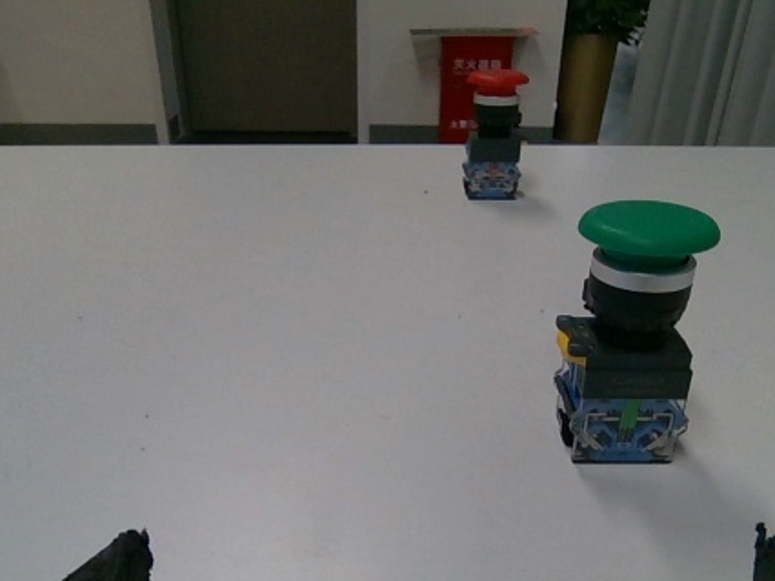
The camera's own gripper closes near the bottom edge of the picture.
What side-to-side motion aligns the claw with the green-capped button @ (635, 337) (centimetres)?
7cm right.
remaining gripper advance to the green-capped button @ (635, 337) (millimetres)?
Around 121mm.
